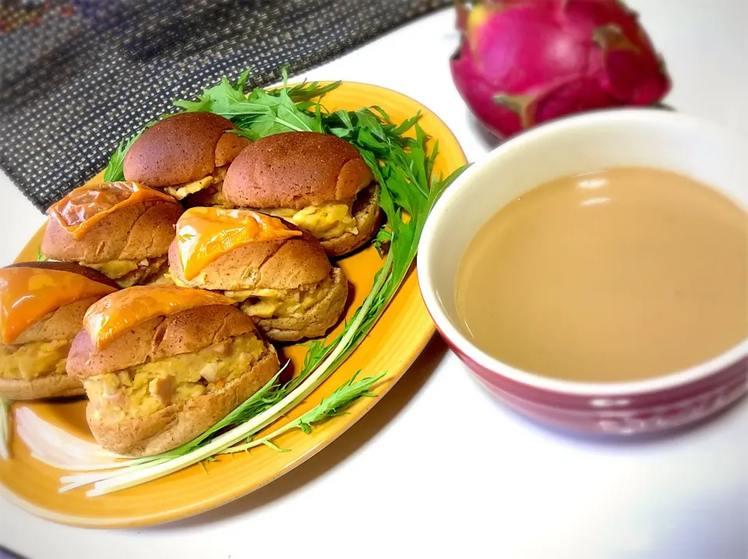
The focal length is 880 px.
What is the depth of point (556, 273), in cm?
29.4
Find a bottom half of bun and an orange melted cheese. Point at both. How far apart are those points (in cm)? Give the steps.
Bottom half of bun: pixel (179, 413), depth ~ 34.1 cm
Orange melted cheese: pixel (141, 308), depth ~ 34.3 cm
Offset across the image ~ 4.3 cm
Depth offset = 34.3 - 34.1 = 0.2 cm
Straight-line distance = sqrt(offset across the image**2 + depth offset**2) = sqrt(4.3**2 + 0.2**2) = 4.3 cm
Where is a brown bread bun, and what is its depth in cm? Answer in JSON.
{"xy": [165, 347], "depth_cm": 33.9}
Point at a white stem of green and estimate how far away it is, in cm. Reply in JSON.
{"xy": [252, 423], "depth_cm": 33.6}
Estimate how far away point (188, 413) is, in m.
0.341
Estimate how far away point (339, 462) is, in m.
0.326
